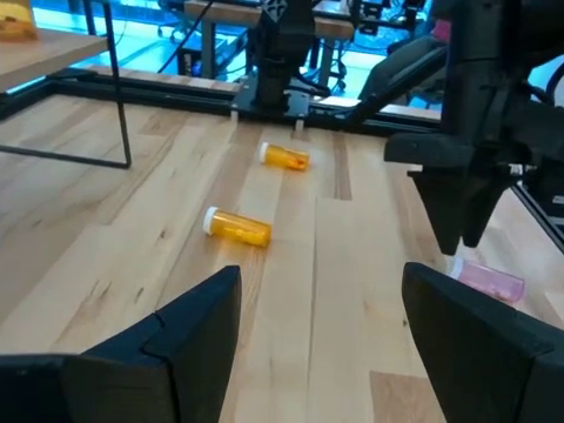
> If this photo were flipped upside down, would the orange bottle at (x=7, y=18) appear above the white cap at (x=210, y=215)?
no
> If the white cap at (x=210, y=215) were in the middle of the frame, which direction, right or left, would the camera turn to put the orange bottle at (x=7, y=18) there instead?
left
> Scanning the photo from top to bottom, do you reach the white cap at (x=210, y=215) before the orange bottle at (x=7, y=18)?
no
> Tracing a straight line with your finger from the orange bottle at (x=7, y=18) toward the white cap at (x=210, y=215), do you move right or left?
right
